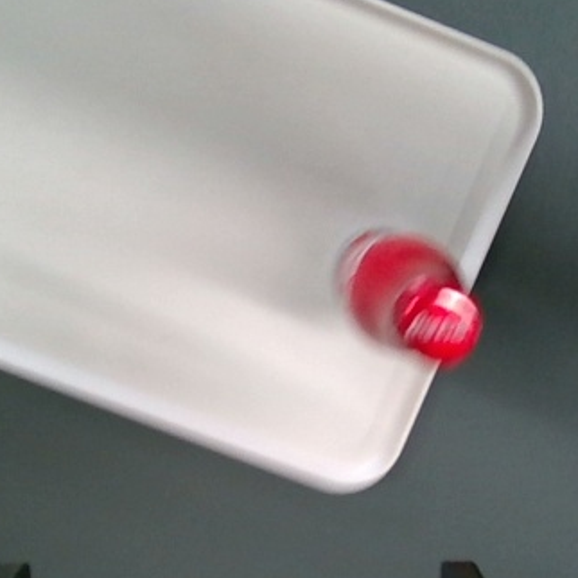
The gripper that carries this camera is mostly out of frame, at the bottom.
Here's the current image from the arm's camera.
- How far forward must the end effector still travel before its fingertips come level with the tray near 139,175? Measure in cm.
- 24.9 cm.
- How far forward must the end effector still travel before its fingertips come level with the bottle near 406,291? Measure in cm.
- 14.6 cm.
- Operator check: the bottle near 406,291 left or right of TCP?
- The bottle near 406,291? right.
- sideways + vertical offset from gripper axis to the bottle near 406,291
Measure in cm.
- It's 6.6 cm right and 5.4 cm up.
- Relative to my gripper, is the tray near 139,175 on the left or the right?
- Left!
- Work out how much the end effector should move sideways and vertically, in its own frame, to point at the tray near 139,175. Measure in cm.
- Shift 6.6 cm left and 11.3 cm up.
